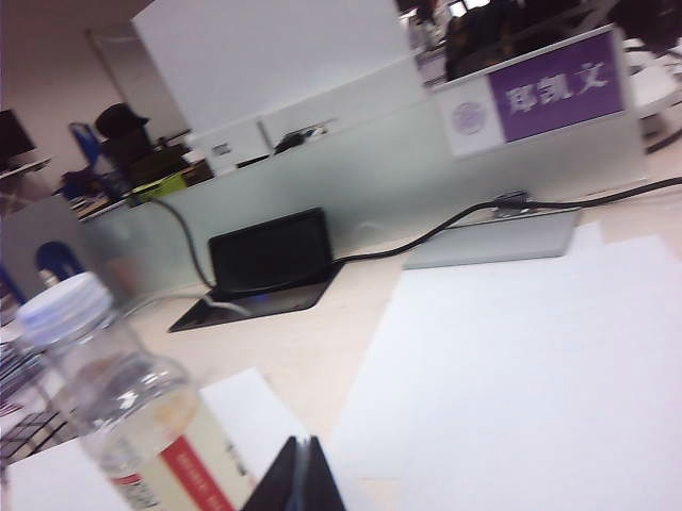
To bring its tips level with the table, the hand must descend nineteen centimetres.
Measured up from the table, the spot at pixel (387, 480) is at zero centimetres.
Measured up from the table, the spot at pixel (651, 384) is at zero centimetres.
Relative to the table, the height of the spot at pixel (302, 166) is thirteen centimetres.
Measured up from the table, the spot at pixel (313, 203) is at eight centimetres.
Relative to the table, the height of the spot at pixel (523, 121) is ten centimetres.
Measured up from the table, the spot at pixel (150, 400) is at fourteen centimetres.
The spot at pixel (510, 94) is thirteen centimetres above the table.
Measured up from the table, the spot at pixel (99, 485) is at four centimetres.
